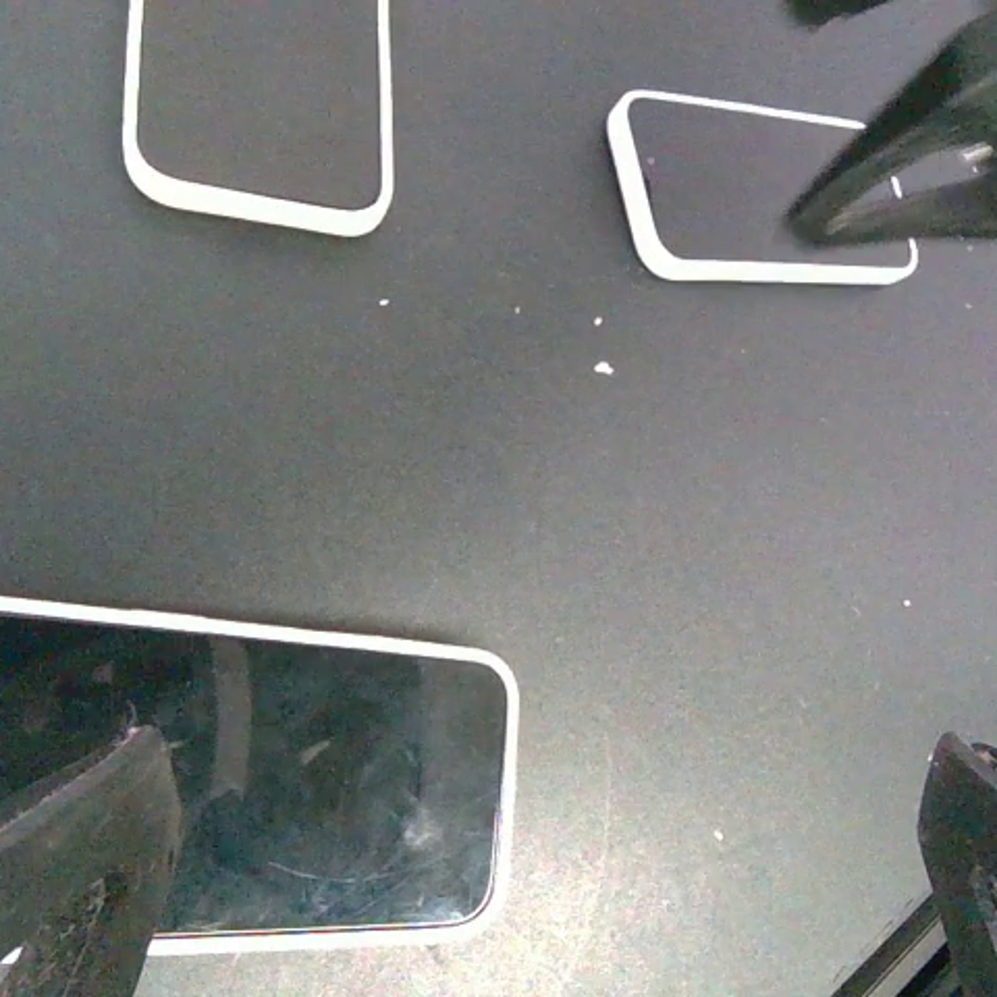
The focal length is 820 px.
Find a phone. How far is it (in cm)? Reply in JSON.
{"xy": [258, 119], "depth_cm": 23.9}
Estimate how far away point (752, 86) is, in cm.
36.3
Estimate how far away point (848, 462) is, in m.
0.333
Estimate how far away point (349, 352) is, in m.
0.246
